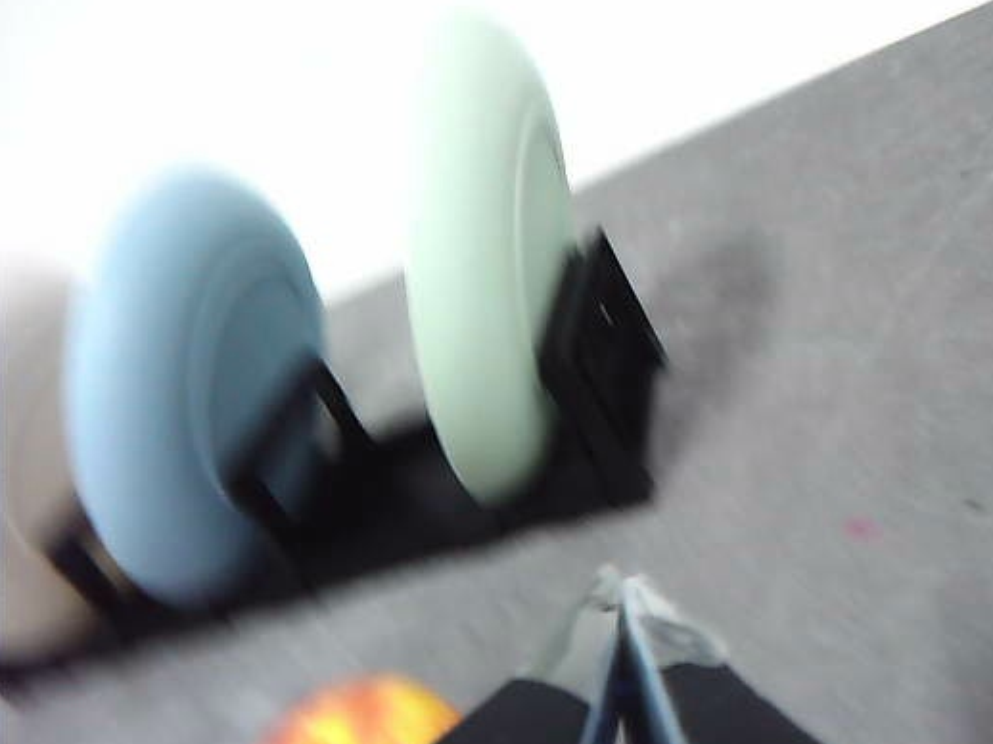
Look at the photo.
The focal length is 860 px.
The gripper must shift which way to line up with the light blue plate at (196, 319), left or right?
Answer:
left
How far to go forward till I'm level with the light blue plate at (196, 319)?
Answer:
Roughly 9.2 in.
